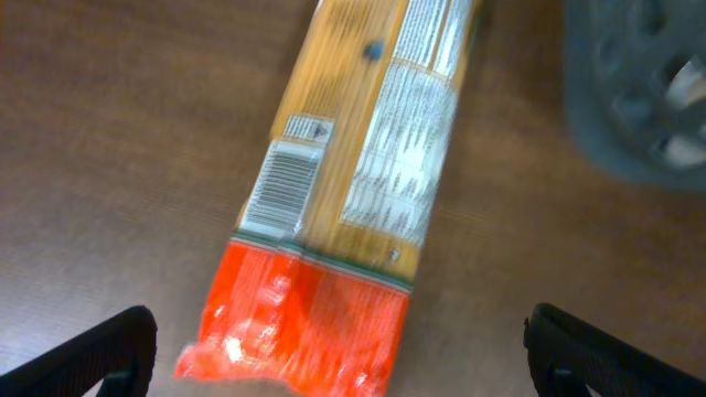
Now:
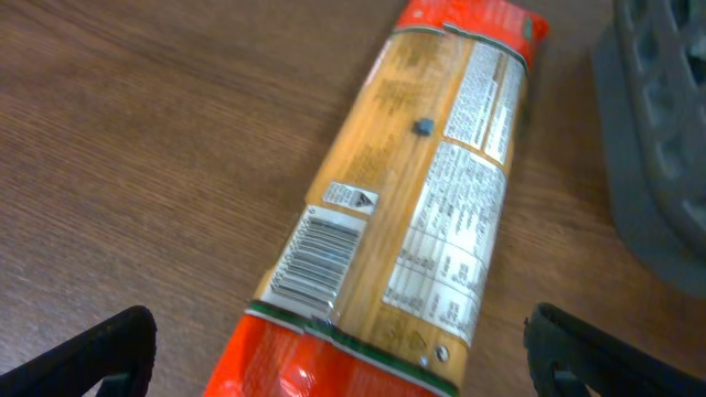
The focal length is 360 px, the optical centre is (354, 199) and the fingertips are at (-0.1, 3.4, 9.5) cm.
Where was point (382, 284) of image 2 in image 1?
[340, 204]
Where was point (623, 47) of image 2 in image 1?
out of view
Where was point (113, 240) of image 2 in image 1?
[107, 191]
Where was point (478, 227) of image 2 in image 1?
[425, 144]
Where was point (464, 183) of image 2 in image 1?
[412, 103]
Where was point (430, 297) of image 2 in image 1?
[382, 210]
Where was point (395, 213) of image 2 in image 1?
[349, 139]
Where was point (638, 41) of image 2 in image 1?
out of view
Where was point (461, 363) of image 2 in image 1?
[412, 259]
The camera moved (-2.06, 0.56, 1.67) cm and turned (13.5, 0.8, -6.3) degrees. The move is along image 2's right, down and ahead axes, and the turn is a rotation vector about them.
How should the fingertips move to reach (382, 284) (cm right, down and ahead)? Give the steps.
Match in image 1: (340, 204)
Lens distortion: small
Without the rotation = (340, 204) rotated by (-13.5, -0.8, 6.3) degrees = (329, 289)
Shift in x = 329 - 382 = -53 px
Pixels from centre = 329 - 354 = -25 px
Depth = (focal length × move right - pixels from centre × move ahead) / shift = (360 × (-2.06) - (-25) × 1.67) / (-53) = (-741.6 - (-41.75)) / (-53) = -699.85 / (-53) = 13.2 cm
Right of the camera = (x - centre x) × depth / focal length = (382 - 354) × 13.2 / 360 = 1.0 cm
Down from the camera = (y - centre y) × depth / focal length = (284 - 199) × 13.2 / 360 = 3.1 cm
From the fingertips = (right, down, depth) - fingertips = (1.0, 3.1, 13.2) - (-0.1, 3.4, 9.5) = (1.1, -0.3, 3.7) cm
Would the fingertips close on that exact spot? no
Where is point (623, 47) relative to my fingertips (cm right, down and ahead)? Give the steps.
Match in image 1: out of view, so can't triangulate
Estimated depth ≈ 19.7 cm
Right of the camera ≈ 15.0 cm
Down from the camera ≈ -8.4 cm
From the fingertips = (right, down, depth) - fingertips = (15.0, -8.4, 19.7) - (-0.1, 3.4, 9.5) = (15.1, -11.8, 10.2) cm
Would the fingertips close on that exact spot? no
